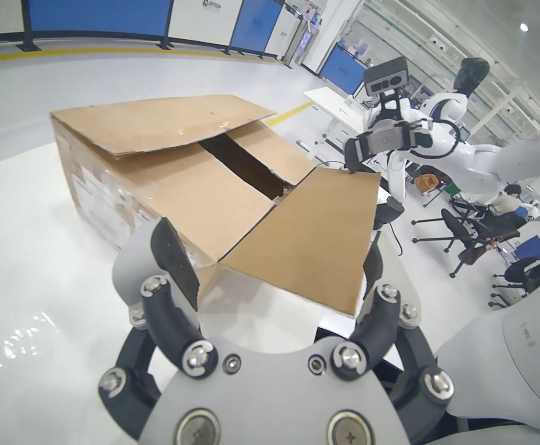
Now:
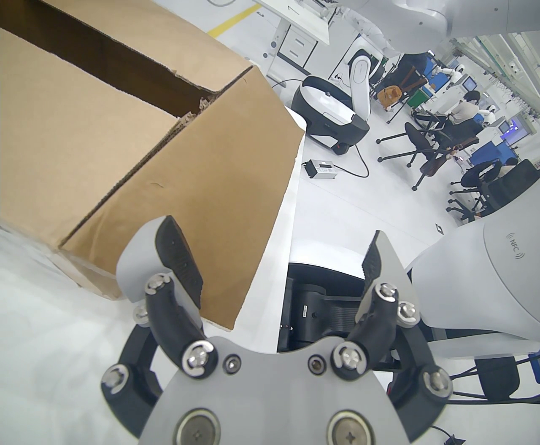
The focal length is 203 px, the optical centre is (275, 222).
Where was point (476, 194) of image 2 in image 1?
[522, 290]
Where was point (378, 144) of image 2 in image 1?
[413, 225]
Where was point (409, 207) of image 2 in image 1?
[446, 295]
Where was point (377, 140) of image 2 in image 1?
[412, 222]
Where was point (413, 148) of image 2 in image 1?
[450, 234]
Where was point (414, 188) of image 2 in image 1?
[452, 275]
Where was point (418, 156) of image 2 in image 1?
[456, 242]
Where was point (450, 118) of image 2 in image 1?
[491, 209]
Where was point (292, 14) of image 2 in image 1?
[342, 115]
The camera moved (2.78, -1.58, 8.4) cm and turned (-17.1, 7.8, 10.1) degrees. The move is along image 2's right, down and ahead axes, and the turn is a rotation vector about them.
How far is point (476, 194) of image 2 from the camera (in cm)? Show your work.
In image 1: (522, 290)
Lens distortion: too large to triangulate
Depth by eye ~ 343.0 cm
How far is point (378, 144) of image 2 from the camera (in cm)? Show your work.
In image 1: (413, 225)
Lens distortion: small
With the camera's turn undone = (413, 225) rotated by (17.1, -7.8, -10.1) degrees = (375, 143)
Shift in x = 375 - 378 = -3 px, too small to triangulate
Depth by eye ~ 268.2 cm
